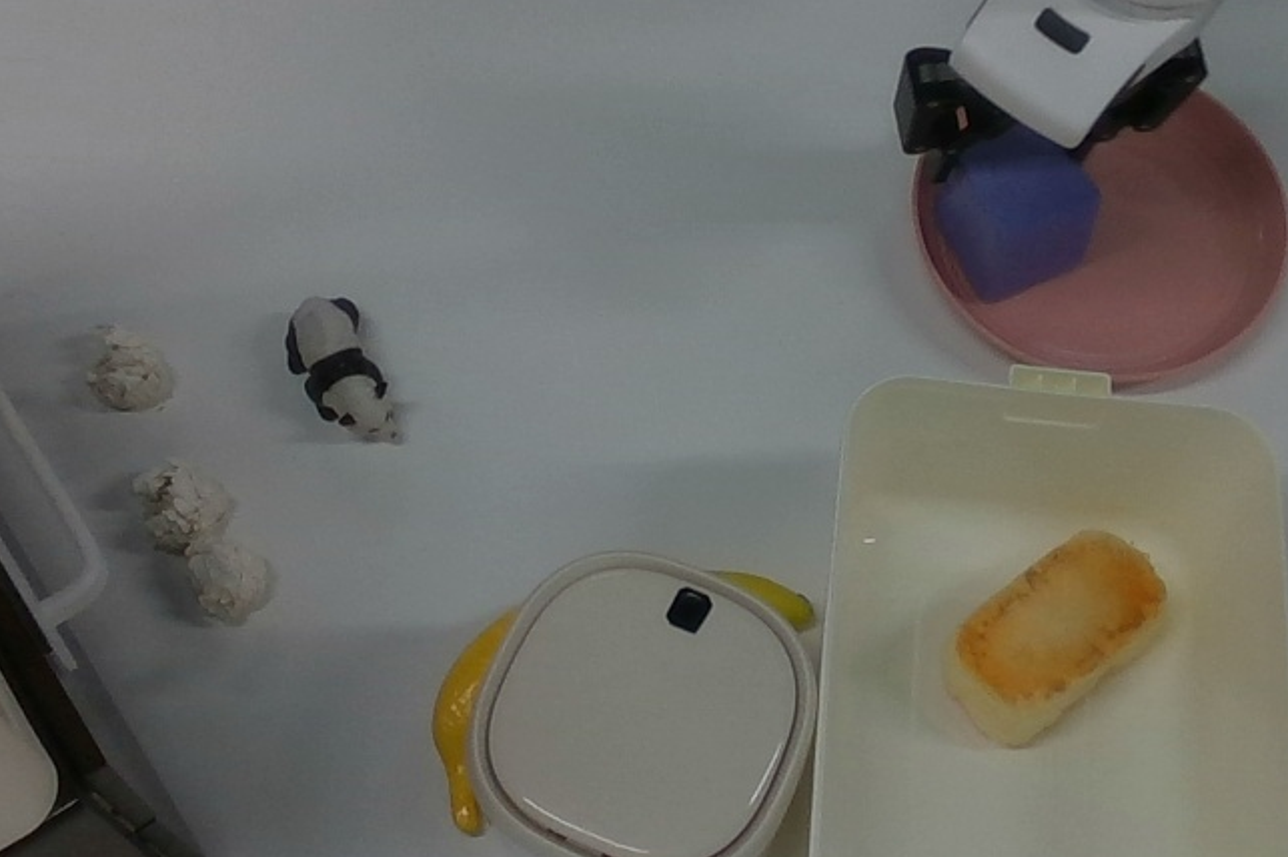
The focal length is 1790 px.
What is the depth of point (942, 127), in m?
0.86
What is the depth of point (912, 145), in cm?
85.9
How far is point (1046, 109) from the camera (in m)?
0.70
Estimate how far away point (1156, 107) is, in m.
0.86
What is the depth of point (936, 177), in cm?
90.2
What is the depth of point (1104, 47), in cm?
70.1
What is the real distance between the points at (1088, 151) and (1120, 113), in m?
0.03
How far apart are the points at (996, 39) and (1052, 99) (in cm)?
3.3
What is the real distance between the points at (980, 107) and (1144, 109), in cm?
8.2
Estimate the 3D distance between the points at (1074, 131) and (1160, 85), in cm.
15.8
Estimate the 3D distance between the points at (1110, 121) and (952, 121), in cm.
7.5
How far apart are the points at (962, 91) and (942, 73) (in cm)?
4.4
